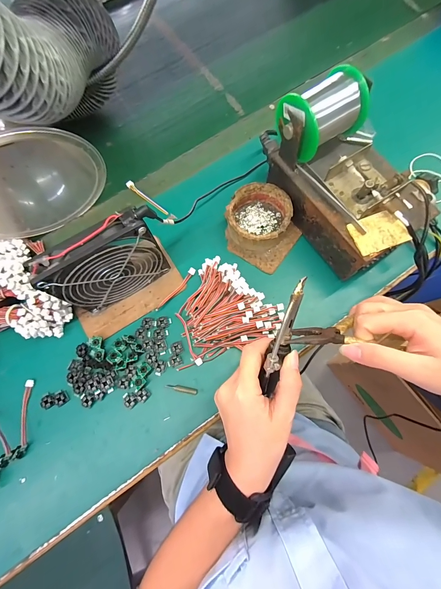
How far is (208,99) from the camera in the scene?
18.17 inches

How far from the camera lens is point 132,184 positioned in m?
0.41

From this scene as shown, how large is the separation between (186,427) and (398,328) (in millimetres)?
247

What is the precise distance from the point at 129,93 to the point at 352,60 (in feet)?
1.31

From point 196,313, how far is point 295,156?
222mm

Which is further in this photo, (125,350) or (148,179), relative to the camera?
(148,179)

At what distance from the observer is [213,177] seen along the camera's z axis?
0.41m

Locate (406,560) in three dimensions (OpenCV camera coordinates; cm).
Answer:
(13.5, 19.2, 19.1)

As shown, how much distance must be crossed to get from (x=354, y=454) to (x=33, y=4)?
0.73m

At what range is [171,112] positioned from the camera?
46.0 cm

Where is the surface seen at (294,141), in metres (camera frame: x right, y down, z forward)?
(0.082, -0.170, 0.294)

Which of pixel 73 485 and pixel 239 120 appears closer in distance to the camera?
pixel 73 485

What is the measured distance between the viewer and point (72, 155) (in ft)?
1.08

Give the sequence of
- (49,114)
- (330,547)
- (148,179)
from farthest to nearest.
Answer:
(148,179)
(49,114)
(330,547)

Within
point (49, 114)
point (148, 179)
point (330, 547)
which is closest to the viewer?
point (330, 547)

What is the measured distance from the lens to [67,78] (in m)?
0.28

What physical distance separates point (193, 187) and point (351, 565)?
44.1cm

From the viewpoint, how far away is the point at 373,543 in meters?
0.20

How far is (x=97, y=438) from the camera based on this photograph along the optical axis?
12.22 inches

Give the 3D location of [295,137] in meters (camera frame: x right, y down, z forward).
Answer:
(0.082, -0.172, 0.290)

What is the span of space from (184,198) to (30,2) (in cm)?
24.9

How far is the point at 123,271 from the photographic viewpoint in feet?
0.98

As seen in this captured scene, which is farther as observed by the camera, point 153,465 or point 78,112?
point 78,112
